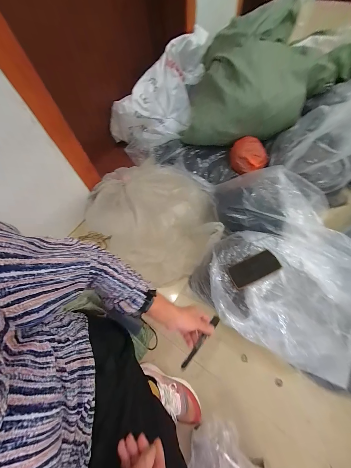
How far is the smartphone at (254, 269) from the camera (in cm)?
60.0
